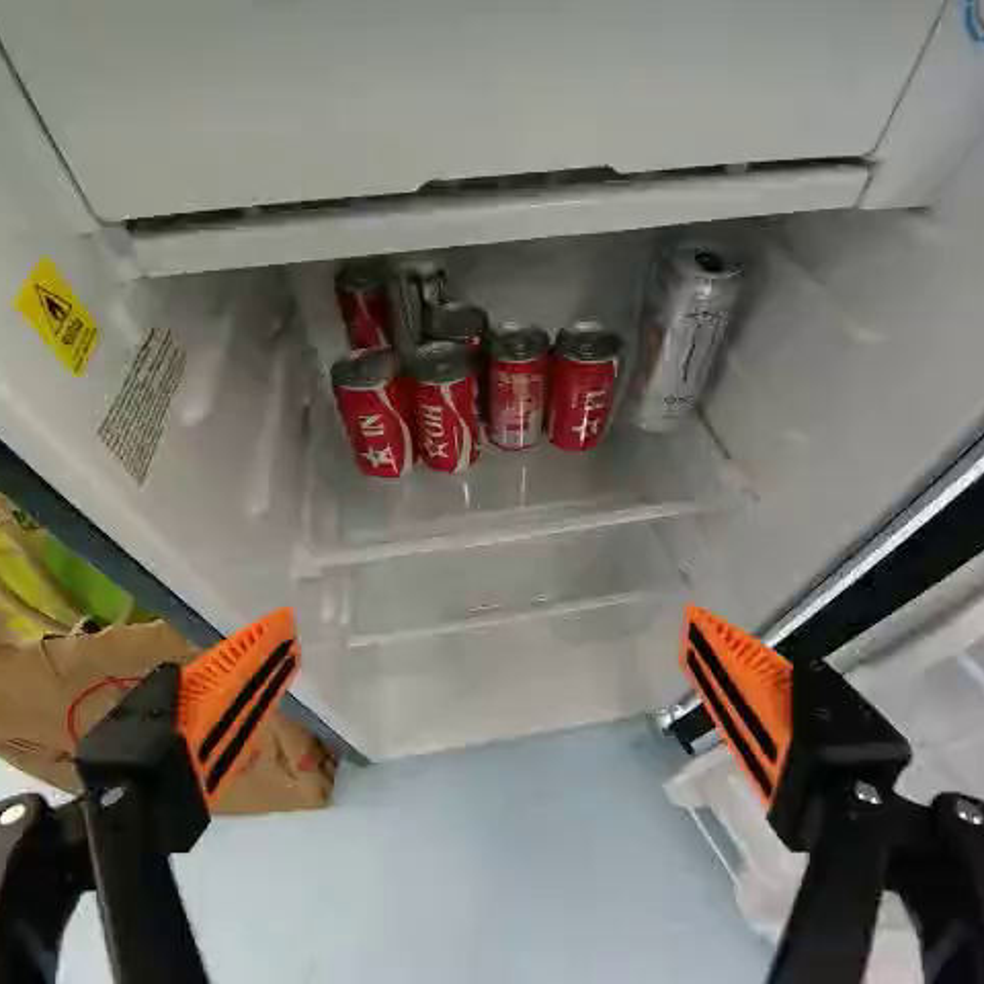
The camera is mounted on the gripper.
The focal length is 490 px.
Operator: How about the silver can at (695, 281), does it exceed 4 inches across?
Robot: No.
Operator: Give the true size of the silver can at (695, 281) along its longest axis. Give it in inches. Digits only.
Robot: 6.1
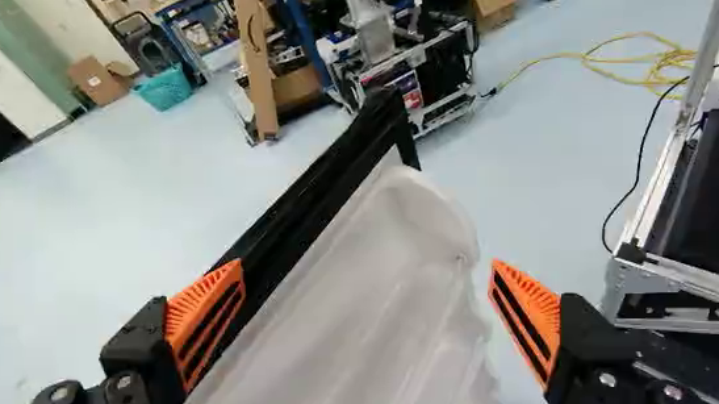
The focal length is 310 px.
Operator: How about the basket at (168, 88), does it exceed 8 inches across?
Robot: Yes.
